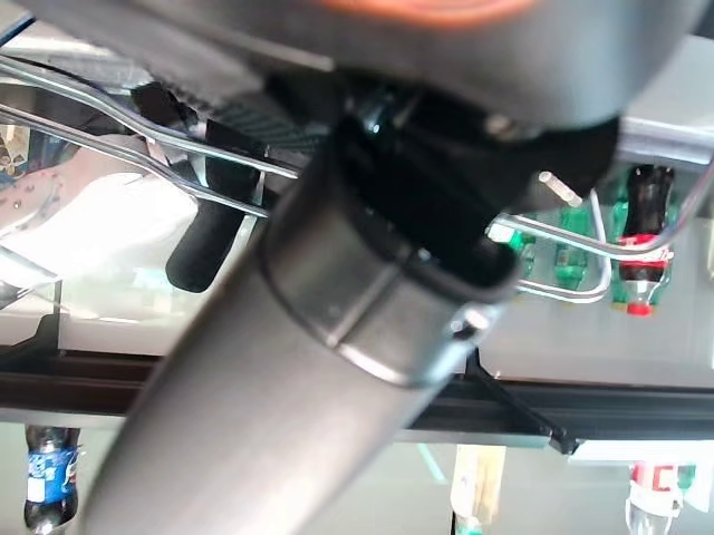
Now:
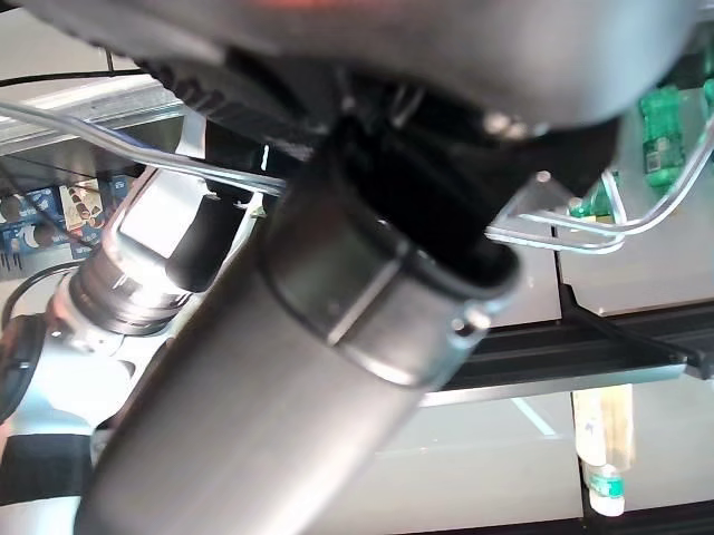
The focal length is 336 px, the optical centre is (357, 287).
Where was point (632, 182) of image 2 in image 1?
[543, 270]
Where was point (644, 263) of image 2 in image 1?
[539, 340]
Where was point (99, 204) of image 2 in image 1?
[27, 152]
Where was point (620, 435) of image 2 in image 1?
[488, 491]
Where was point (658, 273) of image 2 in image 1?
[548, 351]
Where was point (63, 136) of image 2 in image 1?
[8, 77]
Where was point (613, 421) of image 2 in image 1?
[484, 477]
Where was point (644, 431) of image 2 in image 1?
[512, 488]
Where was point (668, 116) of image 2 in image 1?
[581, 224]
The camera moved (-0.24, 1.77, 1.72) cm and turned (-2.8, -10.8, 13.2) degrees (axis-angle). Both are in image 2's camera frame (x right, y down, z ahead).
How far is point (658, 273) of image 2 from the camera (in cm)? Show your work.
In image 1: (548, 351)
Lens distortion: small
Corrected for the turn = (548, 351) rotated by (2.8, 10.8, -13.2) degrees = (651, 283)
Disparity in y = 283 - 273 = 10 px
Pixels from centre = 283 - 287 = -4 px
Depth = (focal length * move down - pixels from centre * move ahead) / disparity = (336 * 1.77 - (-4) * 1.72) / 10 = (594.72 - (-6.88)) / 10 = 601.6 / 10 = 60.2 cm
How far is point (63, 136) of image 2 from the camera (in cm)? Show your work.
In image 1: (8, 77)
Lens distortion: too large to triangulate
Depth ≈ 42.3 cm
